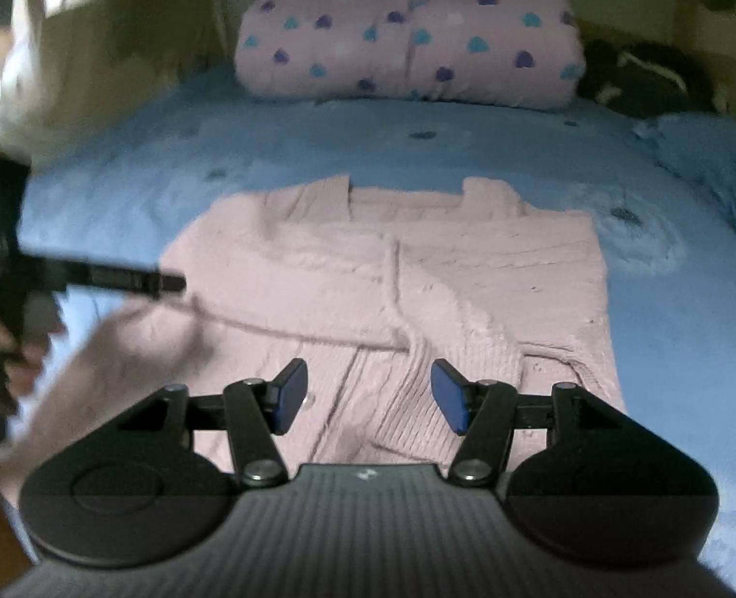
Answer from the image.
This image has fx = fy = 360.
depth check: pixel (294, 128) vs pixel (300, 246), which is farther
pixel (294, 128)
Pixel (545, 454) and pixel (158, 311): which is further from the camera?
pixel (158, 311)
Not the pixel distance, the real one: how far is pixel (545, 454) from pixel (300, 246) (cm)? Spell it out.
twenty-nine centimetres
